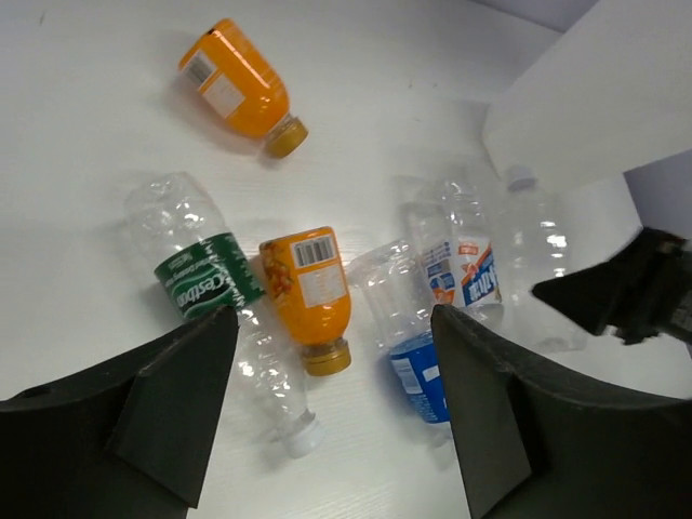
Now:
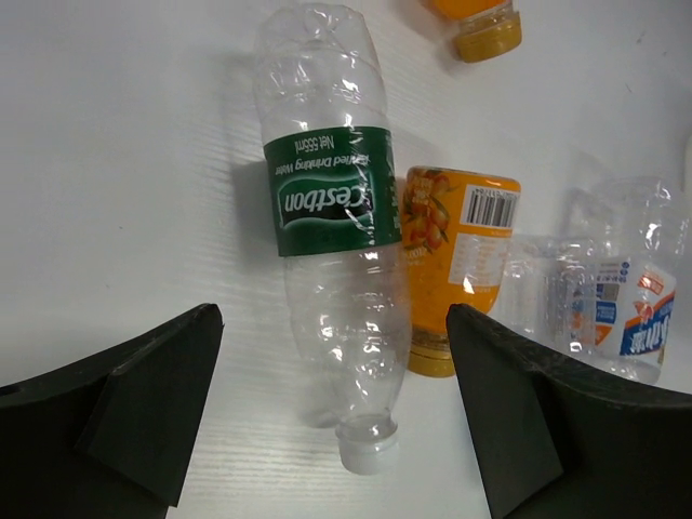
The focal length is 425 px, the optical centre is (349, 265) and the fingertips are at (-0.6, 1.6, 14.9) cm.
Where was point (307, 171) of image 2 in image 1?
[182, 278]
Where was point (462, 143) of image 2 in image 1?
[301, 209]
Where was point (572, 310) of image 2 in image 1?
[431, 289]
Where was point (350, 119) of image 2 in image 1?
[200, 236]
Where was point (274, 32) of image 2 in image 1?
[134, 202]
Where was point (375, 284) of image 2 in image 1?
[256, 328]
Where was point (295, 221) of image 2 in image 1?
[188, 310]
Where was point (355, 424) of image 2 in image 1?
[287, 425]
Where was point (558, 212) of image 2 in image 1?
[398, 223]
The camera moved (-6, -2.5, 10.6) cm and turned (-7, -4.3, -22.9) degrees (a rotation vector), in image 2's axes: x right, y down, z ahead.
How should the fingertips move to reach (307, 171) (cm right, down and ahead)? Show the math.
Same point in image 1: (182, 278)
Lens distortion: small
Corrected for the turn = (182, 278) rotated by (7, 4.3, 22.9) degrees = (233, 169)
Shift in x = 233 - 307 = -74 px
Pixels from centre = 233 - 349 = -116 px
Depth = (focal length * move right - pixels from centre * move ahead) / shift = (425 * (-6) - (-116) * 10.6) / (-74) = (-2550 - (-1229.6)) / (-74) = -1320.4 / (-74) = 17.8 cm
Right of the camera = (x - centre x) * depth / focal length = (307 - 349) * 17.8 / 425 = -1.8 cm
Down from the camera = (y - centre y) * depth / focal length = (171 - 265) * 17.8 / 425 = -3.9 cm
From the fingertips = (right, down, depth) - fingertips = (-1.8, -3.9, 17.8) - (-0.6, 1.6, 14.9) = (-1.2, -5.5, 2.9) cm
Between the fingers? no
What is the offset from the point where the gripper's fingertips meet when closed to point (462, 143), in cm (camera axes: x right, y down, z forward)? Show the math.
Same point in image 1: (301, 209)
Lens distortion: small
Corrected for the turn = (301, 209) rotated by (7, 4.3, 22.9) degrees = (368, 148)
Shift in x = 368 - 462 = -94 px
Pixels from centre = 368 - 349 = 19 px
Depth = (focal length * move right - pixels from centre * move ahead) / shift = (425 * (-6) - 19 * 10.6) / (-94) = (-2550 - 201.4) / (-94) = -2751.4 / (-94) = 29.3 cm
Right of the camera = (x - centre x) * depth / focal length = (462 - 349) * 29.3 / 425 = 7.8 cm
Down from the camera = (y - centre y) * depth / focal length = (143 - 265) * 29.3 / 425 = -8.4 cm
From the fingertips = (right, down, depth) - fingertips = (7.8, -8.4, 29.3) - (-0.6, 1.6, 14.9) = (8.4, -10.0, 14.4) cm
Between the fingers? no
